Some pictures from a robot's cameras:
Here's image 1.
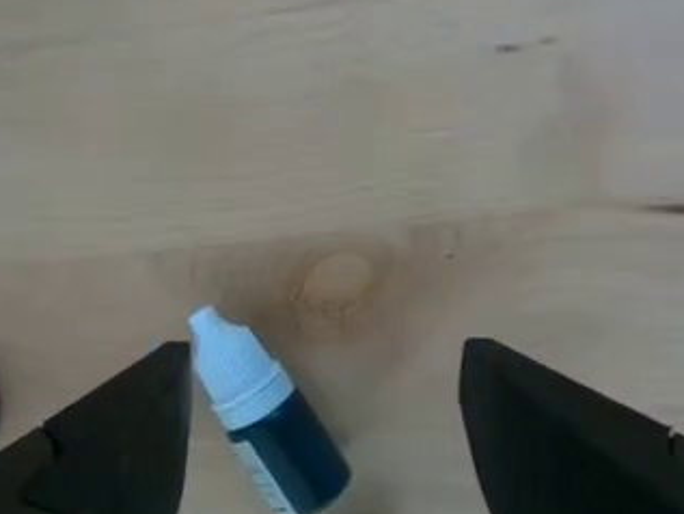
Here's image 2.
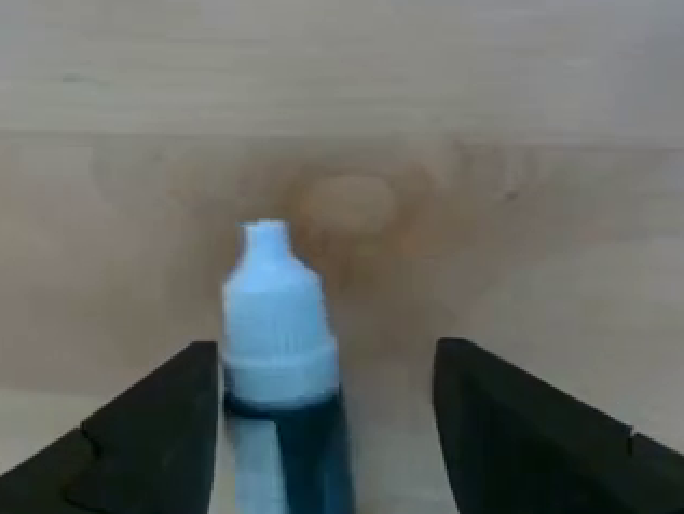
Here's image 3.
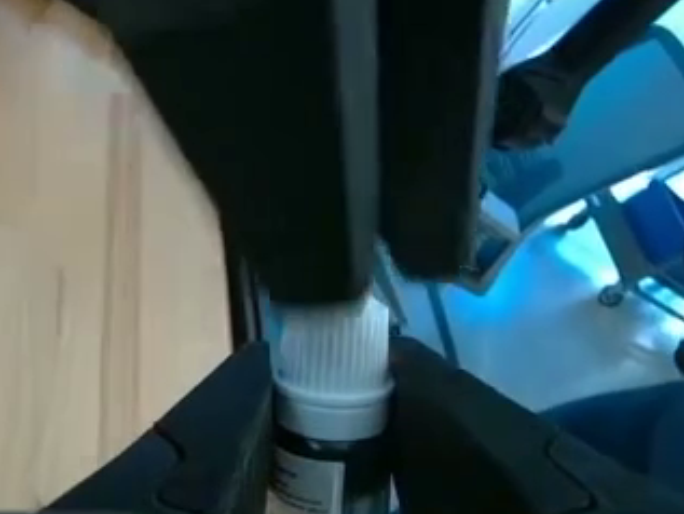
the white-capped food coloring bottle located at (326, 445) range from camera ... 94 mm.
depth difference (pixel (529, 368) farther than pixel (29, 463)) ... 2549 mm.
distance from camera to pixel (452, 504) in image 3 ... 77 mm.
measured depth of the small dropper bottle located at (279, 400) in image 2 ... 94 mm.
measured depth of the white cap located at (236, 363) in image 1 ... 145 mm.
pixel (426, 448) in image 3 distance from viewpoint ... 85 mm.
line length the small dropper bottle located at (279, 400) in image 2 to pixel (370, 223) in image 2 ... 33 mm.
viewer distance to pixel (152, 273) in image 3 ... 413 mm.
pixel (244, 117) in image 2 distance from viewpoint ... 107 mm.
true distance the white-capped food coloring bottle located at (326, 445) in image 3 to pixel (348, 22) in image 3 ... 54 mm.
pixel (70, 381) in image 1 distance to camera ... 161 mm.
